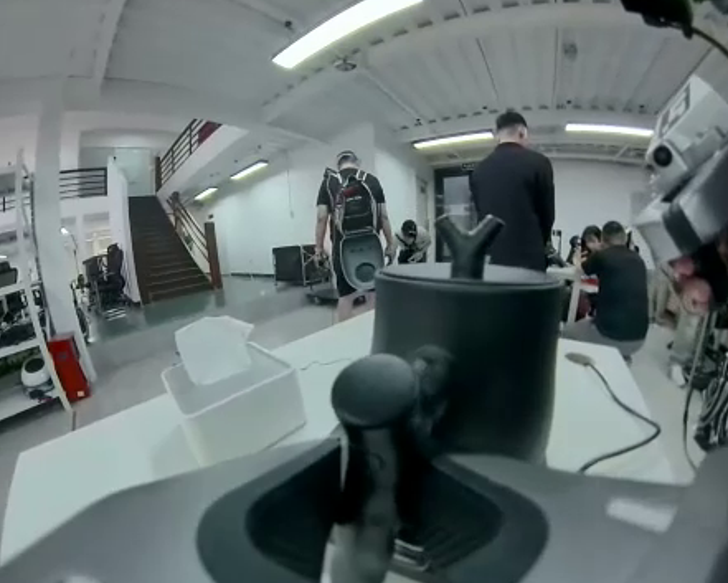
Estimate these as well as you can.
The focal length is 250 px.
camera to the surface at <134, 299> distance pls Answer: About 3.331 metres.
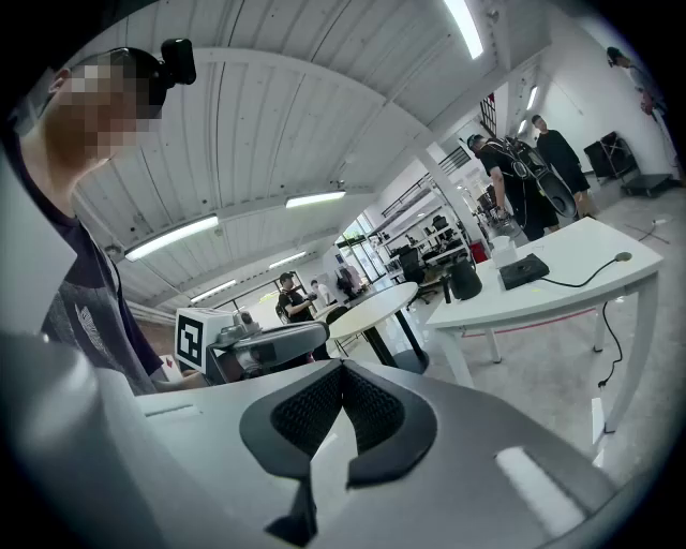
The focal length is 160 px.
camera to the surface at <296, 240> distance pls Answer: About 4.441 metres.
